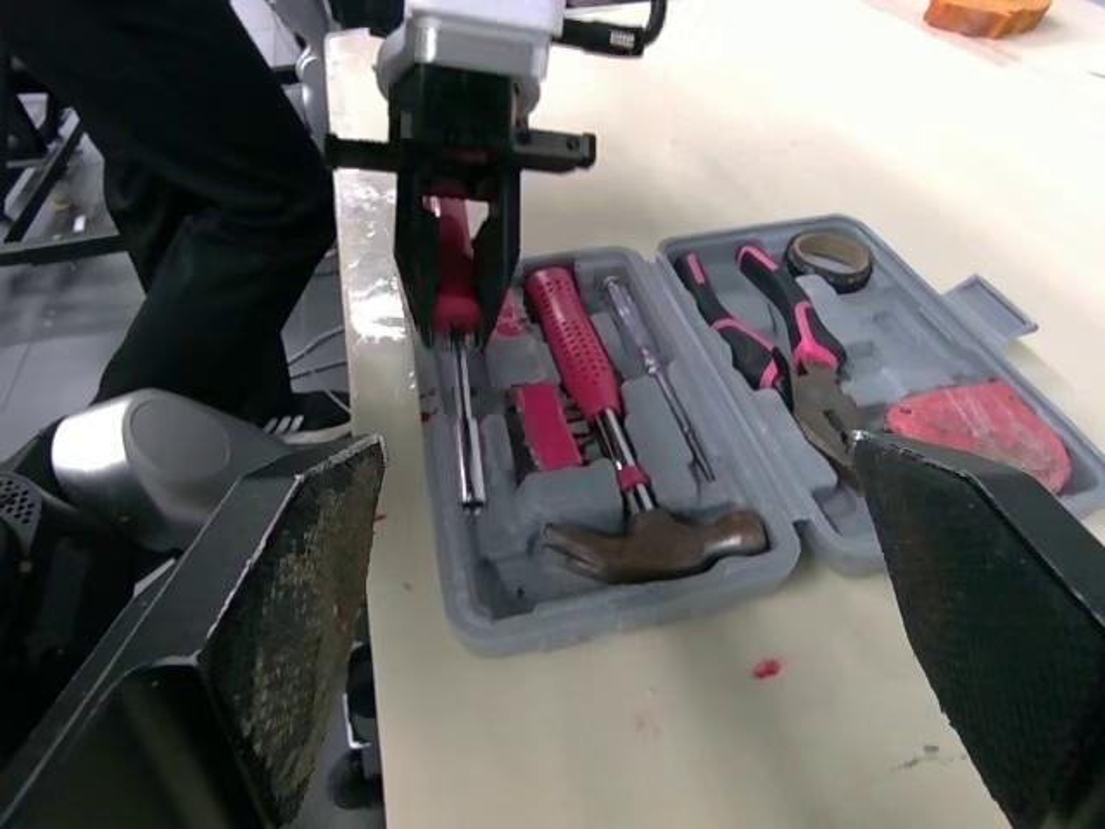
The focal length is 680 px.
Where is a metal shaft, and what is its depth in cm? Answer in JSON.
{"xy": [624, 303], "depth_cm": 32.5}
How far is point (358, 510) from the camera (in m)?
0.09
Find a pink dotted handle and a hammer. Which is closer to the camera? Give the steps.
Pink dotted handle: at (589, 379), depth ≈ 28.1 cm
Hammer: at (658, 548), depth ≈ 22.6 cm
Depths: 22.6 < 28.1
Answer: hammer
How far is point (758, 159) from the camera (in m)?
0.45
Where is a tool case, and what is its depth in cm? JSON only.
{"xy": [910, 337], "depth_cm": 30.7}
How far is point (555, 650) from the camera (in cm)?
22.0
